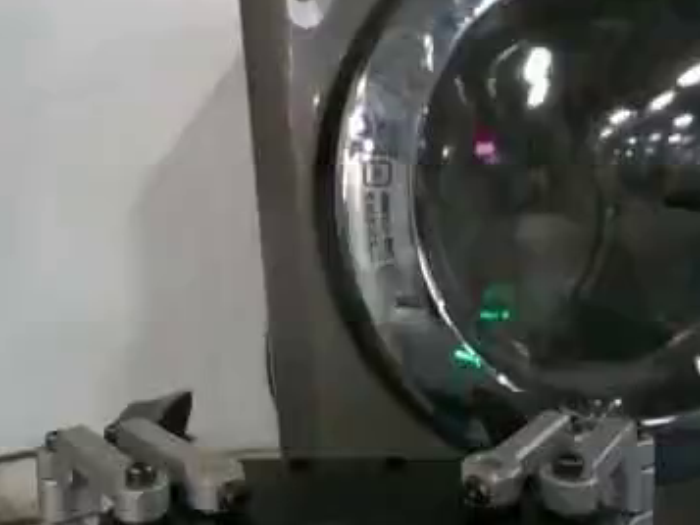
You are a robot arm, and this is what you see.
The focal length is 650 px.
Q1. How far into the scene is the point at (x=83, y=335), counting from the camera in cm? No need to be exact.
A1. About 134 cm.

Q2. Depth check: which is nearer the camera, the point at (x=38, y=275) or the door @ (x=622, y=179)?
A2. The door @ (x=622, y=179).

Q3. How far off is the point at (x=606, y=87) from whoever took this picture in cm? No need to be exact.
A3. About 65 cm.

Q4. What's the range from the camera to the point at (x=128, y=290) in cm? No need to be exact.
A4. About 134 cm.

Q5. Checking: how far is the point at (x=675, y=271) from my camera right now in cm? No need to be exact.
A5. About 66 cm.

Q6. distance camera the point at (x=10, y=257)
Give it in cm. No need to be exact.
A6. About 132 cm.

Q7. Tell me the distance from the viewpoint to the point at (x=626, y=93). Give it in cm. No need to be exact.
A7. About 65 cm.

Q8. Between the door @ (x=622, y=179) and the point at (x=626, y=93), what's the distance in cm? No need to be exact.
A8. About 9 cm.

